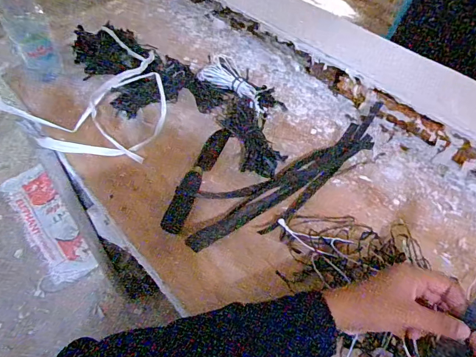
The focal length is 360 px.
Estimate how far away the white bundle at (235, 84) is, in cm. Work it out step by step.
Edges: (200, 69), (266, 110)
Actual span across the line of sight ≈ 13.4 cm
Span in pixels = √((266 − 200)² + (110 − 69)²) = 78 px
Depth = focal length × actual span / span in pixels = 360 × 13.4 / 78 = 61.8 cm
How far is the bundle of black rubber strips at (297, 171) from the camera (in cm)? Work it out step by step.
Edges: (187, 237), (374, 143)
Actual span across the line of sight ≈ 30.8 cm
Span in pixels = √((374 − 187)² + (237 − 143)²) = 209 px
Depth = focal length × actual span / span in pixels = 360 × 30.8 / 209 = 53.1 cm
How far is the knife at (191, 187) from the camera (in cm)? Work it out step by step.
Edges: (221, 128), (167, 231)
Actual span across the line of sight ≈ 17.0 cm
Span in pixels = √((221 − 167)² + (231 − 128)²) = 116 px
Depth = focal length × actual span / span in pixels = 360 × 17.0 / 116 = 52.8 cm
